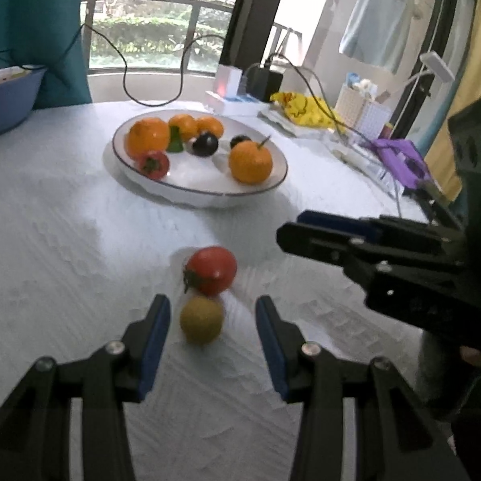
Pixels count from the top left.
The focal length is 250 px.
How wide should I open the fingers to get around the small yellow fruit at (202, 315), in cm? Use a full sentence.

The breadth of the small yellow fruit at (202, 315) is about 2.3 centimeters.

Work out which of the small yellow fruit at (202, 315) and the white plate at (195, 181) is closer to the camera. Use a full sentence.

Looking at the small yellow fruit at (202, 315) and the white plate at (195, 181), the camera sits closer to the small yellow fruit.

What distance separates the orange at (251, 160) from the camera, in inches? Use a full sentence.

Seen from the camera, the orange at (251, 160) lies at a depth of 8.5 inches.

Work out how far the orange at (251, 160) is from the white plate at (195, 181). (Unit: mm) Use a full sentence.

Measured in 3D, the distance from the orange at (251, 160) to the white plate at (195, 181) is 55 millimeters.

